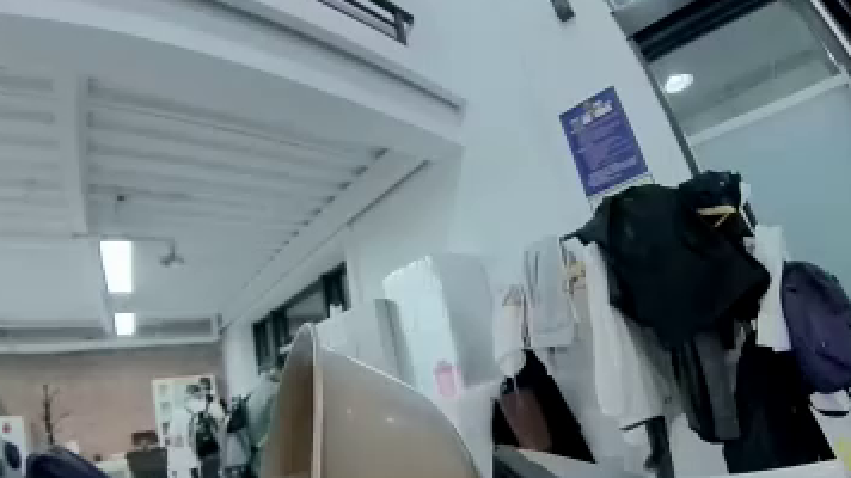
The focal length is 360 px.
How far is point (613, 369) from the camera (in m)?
1.048
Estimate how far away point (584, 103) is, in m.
1.522
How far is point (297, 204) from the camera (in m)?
2.776
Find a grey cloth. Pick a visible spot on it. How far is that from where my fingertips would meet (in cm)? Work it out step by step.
Where the fingertips would meet: pixel (439, 446), depth ~ 10.7 cm
Grey cloth: pixel (550, 316), depth ~ 130.0 cm
Forward = object depth - fingertip depth = 130.0 - 10.7 = 119.3 cm
Right of the fingertips ~ 33.5 cm
Down from the fingertips ~ 9.2 cm
Straight-line distance = sqrt(forward**2 + right**2 + down**2) = sqrt(119.3**2 + 33.5**2 + 9.2**2) = 124.3 cm
